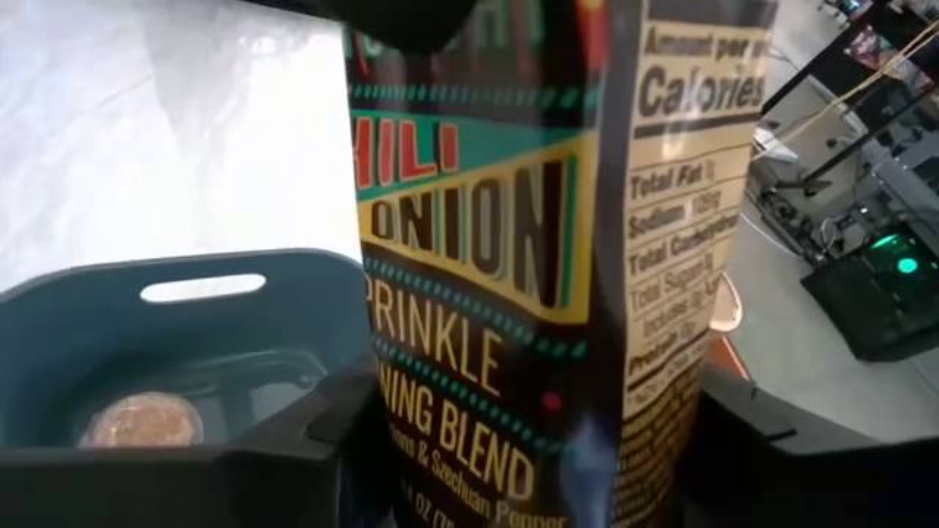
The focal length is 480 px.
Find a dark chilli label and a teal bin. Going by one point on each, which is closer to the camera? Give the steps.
Dark chilli label: pixel (552, 138), depth ≈ 4.6 cm
Teal bin: pixel (226, 352), depth ≈ 24.6 cm
Depths: 4.6 < 24.6
Answer: dark chilli label
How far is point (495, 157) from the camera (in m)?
0.051
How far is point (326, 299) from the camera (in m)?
0.235
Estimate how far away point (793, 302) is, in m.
2.094
